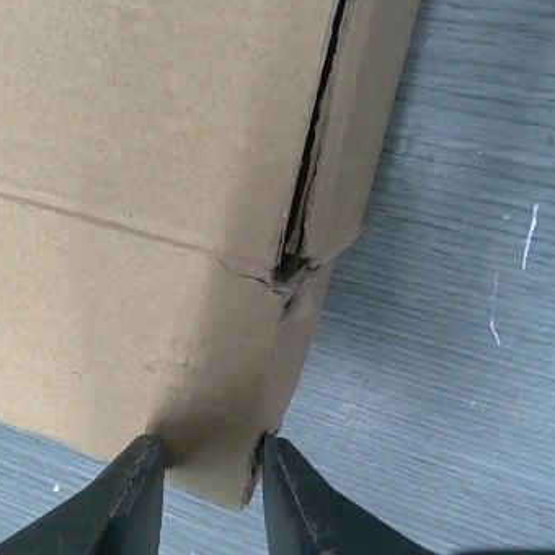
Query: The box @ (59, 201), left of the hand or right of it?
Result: left
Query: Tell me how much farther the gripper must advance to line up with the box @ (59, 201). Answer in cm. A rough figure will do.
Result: 3cm
